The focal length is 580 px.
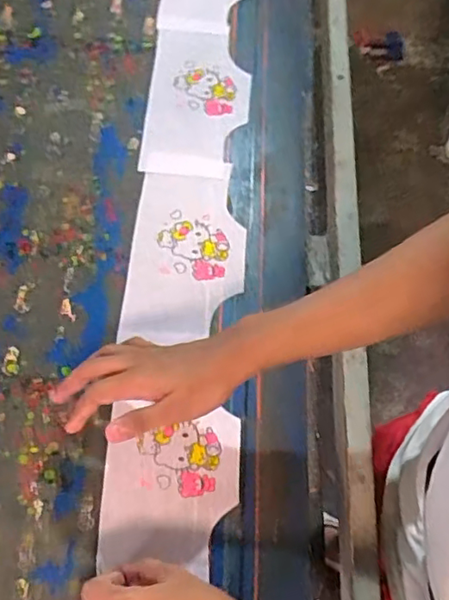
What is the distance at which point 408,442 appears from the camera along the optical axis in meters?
0.632

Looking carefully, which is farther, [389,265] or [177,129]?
[177,129]

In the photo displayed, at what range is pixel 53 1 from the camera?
937mm

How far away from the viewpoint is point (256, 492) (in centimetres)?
58.5

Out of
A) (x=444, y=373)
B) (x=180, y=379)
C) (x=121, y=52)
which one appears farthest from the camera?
(x=444, y=373)

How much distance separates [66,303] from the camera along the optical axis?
2.226 ft

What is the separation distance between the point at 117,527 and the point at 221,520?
0.331 feet

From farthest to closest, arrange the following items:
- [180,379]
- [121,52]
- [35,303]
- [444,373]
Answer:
[444,373], [121,52], [35,303], [180,379]

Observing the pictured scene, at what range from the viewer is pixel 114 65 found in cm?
87.1

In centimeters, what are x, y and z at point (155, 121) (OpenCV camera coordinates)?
(-9.0, -23.1, 81.6)

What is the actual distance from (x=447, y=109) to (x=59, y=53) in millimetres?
1658

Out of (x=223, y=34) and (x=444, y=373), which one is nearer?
(x=223, y=34)

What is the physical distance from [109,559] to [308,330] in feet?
0.941

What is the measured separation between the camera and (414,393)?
1.606 metres

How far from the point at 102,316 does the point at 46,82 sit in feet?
1.222

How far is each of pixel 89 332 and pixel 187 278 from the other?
0.129 m

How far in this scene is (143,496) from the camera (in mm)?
567

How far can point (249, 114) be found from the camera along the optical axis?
842 millimetres

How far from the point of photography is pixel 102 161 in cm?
78.0

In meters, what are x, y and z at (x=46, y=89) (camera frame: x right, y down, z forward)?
(-0.239, -0.280, 0.843)

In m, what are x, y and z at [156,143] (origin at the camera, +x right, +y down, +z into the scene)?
(-0.087, -0.198, 0.794)

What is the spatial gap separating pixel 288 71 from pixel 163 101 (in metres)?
0.208

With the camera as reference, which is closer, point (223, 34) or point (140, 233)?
point (140, 233)
